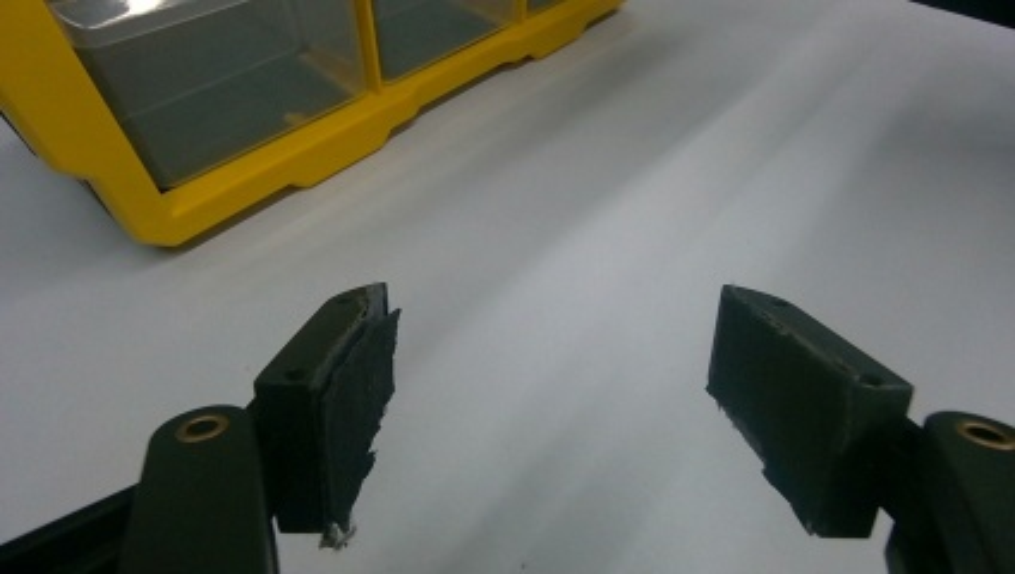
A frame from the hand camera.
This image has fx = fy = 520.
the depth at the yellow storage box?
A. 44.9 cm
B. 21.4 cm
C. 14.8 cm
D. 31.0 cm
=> B.
